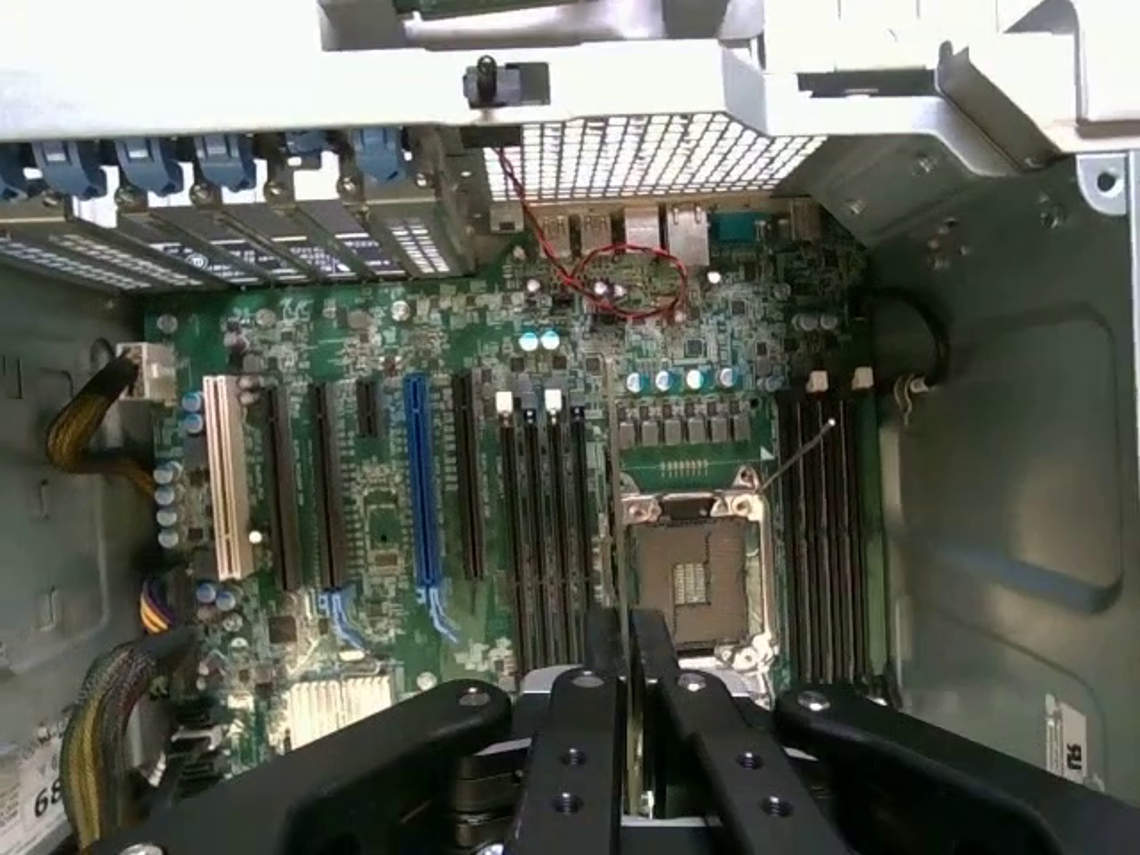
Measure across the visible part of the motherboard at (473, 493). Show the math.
Actual span ≈ 31.7 cm
Opposite edges: (159, 537), (867, 439)
Span in the image = sqrt((867 - 159)^2 + (537 - 439)^2) = 715 px
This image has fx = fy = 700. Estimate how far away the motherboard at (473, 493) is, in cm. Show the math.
Distance from the camera = focal length * actual span / span in the image = 700 * 31.7 / 715 = 31.0 cm
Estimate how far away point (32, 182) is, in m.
0.19
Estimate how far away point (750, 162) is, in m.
0.24
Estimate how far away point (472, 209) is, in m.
0.28
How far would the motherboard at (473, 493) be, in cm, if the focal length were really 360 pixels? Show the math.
Distance from the camera = focal length * actual span / span in the image = 360 * 31.7 / 715 = 16.0 cm
